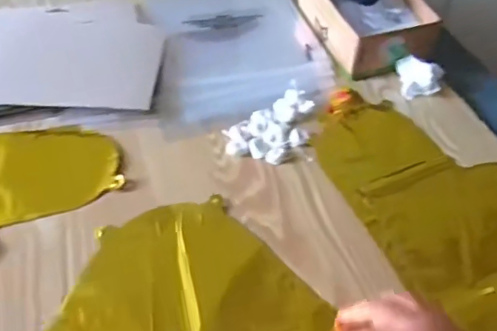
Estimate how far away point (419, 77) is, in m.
0.649
